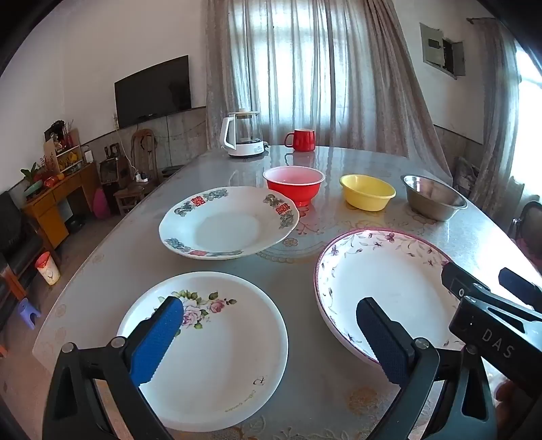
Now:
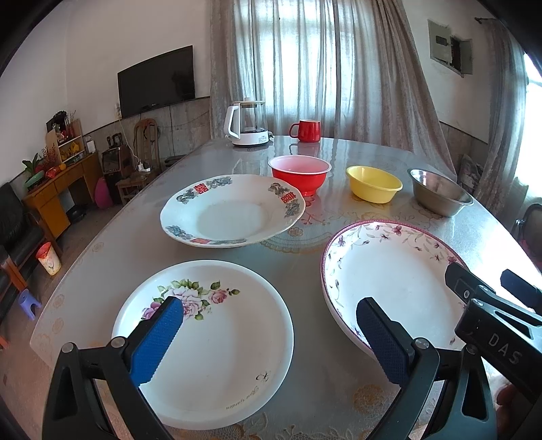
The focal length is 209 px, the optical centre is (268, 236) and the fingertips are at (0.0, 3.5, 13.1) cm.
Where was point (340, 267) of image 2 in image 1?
[334, 276]
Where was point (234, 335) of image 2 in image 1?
[232, 343]
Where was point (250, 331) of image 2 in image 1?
[247, 338]
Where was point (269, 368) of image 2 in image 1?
[265, 373]
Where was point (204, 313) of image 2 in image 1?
[202, 322]
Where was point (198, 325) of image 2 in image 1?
[196, 334]
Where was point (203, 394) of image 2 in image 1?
[201, 398]
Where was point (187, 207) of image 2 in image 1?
[185, 220]
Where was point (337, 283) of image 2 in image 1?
[331, 291]
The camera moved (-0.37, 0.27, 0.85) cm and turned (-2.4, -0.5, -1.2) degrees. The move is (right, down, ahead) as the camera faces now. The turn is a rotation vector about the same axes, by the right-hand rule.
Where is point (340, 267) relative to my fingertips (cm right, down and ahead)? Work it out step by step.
Same point in image 1: (334, 276)
Lens distortion: small
Corrected for the turn = (334, 276) rotated by (2.4, 0.5, 1.2) degrees = (335, 268)
Shift in x = 335 - 340 = -5 px, too small to triangulate
Depth by eye ≈ 21.0 cm
Right of the camera ≈ 7.7 cm
Down from the camera ≈ 3.3 cm
From the fingertips = (right, down, depth) - fingertips = (7.7, 3.3, 21.0) - (0.0, 3.5, 13.1) = (7.7, -0.2, 7.9) cm
Between the fingers? no
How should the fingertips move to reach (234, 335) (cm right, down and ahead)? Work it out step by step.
Same point in image 1: (232, 343)
Lens distortion: too large to triangulate
Depth by eye ≈ 15.4 cm
Right of the camera ≈ -2.7 cm
Down from the camera ≈ 8.1 cm
From the fingertips = (right, down, depth) - fingertips = (-2.7, 8.1, 15.4) - (0.0, 3.5, 13.1) = (-2.7, 4.6, 2.3) cm
Between the fingers? no
